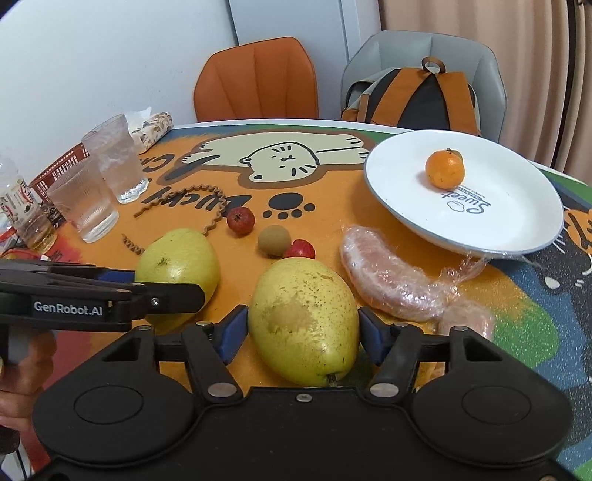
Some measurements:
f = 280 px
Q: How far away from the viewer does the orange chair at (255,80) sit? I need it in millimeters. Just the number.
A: 926
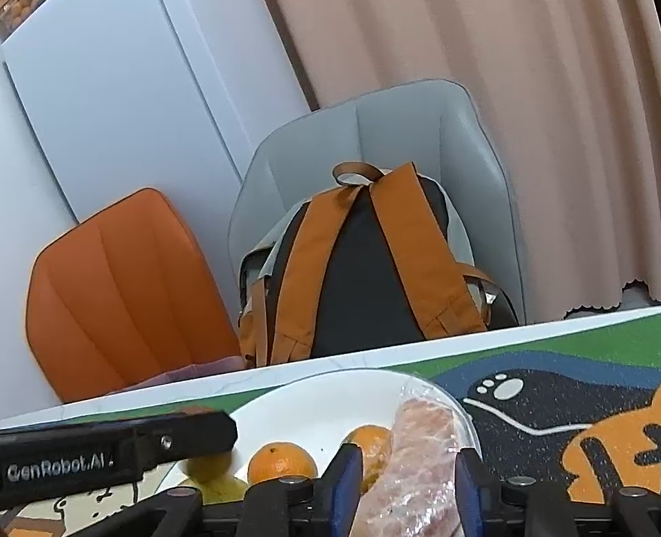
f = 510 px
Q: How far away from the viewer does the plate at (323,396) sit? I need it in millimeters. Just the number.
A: 328
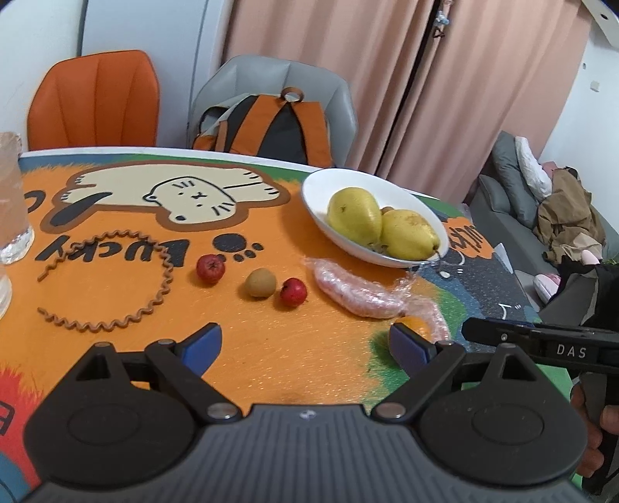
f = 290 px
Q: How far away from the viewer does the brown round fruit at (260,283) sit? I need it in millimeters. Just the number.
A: 247
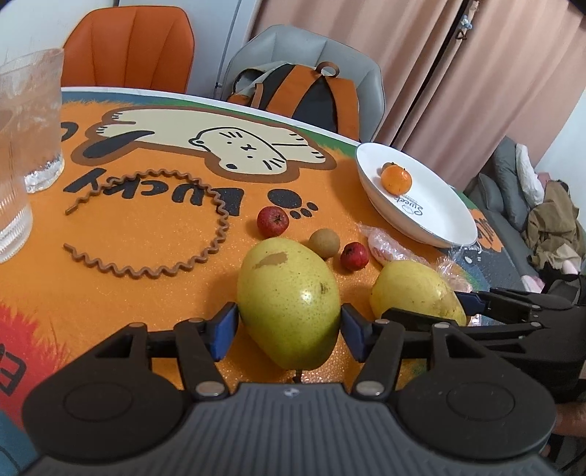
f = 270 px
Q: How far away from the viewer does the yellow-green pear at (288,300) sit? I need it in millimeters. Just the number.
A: 126
